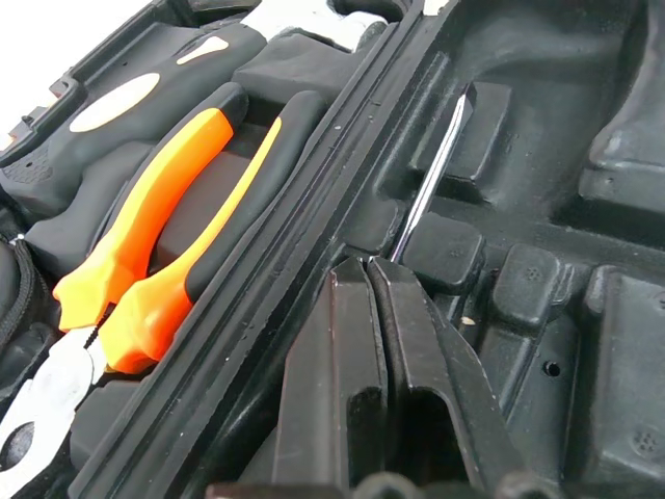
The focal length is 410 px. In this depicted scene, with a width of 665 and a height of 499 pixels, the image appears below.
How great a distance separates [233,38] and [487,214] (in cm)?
12.1

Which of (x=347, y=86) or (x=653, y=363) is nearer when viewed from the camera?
(x=653, y=363)

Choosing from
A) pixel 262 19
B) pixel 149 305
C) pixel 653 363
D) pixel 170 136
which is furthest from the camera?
pixel 262 19

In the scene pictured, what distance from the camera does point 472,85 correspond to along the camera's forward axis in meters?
0.137

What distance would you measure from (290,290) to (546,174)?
8.4cm

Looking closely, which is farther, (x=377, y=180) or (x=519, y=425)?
(x=377, y=180)

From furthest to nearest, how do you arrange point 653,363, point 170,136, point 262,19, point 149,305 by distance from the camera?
point 262,19, point 170,136, point 149,305, point 653,363

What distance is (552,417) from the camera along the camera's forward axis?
8.8 centimetres

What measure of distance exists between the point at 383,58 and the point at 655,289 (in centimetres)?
10.1

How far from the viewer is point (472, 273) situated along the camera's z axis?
99mm

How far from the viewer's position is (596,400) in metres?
0.080

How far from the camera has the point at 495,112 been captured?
0.422 ft

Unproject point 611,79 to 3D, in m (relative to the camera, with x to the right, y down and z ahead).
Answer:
(0.090, -0.055, 0.129)

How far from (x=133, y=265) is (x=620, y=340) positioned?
4.94 inches

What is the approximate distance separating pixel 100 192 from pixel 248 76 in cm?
6.7

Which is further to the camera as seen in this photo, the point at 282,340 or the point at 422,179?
the point at 422,179

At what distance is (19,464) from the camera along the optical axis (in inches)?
3.94

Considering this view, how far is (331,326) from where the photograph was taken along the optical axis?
68mm

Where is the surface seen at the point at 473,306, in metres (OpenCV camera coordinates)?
(0.035, 0.014, 0.102)

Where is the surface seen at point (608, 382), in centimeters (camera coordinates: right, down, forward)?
(5.6, 2.6, 8.1)

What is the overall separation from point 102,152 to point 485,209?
13.4 cm

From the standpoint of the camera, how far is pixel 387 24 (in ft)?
0.510

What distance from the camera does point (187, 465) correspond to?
86 millimetres
